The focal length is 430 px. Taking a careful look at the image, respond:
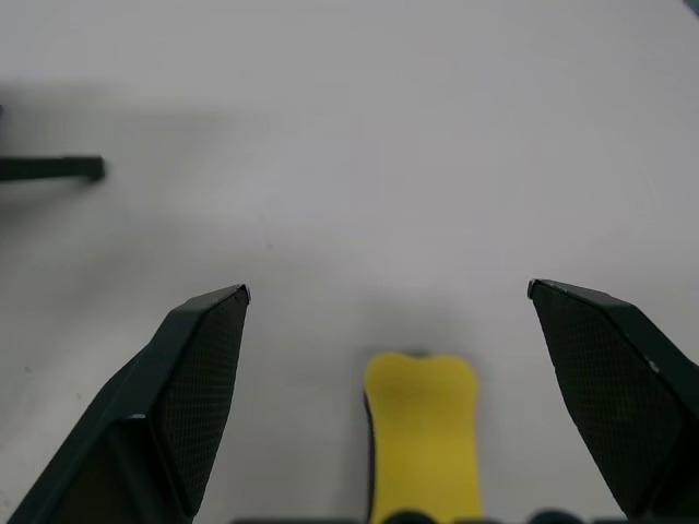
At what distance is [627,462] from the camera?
2.75 inches

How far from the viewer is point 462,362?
0.147m

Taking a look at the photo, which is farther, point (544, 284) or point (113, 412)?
point (544, 284)

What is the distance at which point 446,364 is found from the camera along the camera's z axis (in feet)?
0.485

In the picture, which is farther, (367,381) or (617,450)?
(367,381)

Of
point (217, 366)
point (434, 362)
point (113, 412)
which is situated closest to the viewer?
point (113, 412)

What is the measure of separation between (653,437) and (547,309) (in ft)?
0.117

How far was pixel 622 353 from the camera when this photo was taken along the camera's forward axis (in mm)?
69

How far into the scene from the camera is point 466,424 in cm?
14.1

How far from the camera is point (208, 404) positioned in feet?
0.246

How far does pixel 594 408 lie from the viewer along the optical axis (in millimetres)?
79

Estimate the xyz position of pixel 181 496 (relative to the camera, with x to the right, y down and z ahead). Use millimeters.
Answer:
(-25, 37, 66)

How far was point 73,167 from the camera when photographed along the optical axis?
19.1 cm

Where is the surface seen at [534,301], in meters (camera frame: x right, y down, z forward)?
(0.046, 0.010, 0.103)

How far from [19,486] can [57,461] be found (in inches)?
4.48

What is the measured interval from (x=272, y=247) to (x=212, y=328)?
11.2 cm

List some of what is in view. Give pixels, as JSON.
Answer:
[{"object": "eraser", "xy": [421, 430]}]

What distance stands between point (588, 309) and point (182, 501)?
76 millimetres
